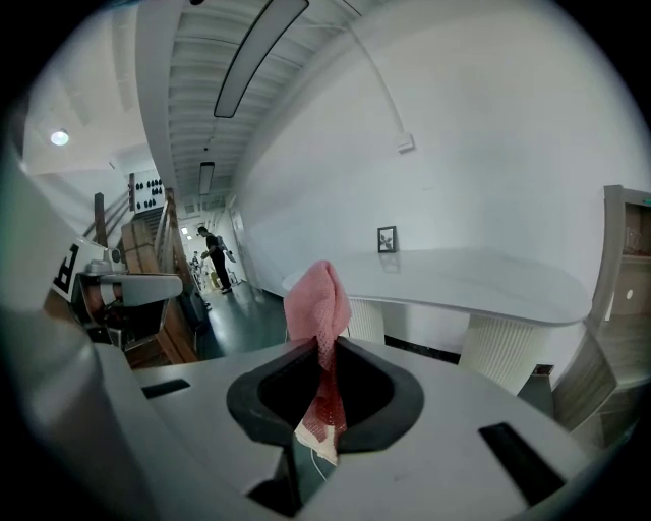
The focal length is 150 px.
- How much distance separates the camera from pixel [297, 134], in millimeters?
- 1141 mm
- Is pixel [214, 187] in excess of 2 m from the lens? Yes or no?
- Yes
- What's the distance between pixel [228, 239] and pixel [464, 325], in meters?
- 4.965 m
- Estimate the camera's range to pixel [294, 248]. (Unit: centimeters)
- 164.9 cm
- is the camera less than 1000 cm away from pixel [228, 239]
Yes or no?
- Yes
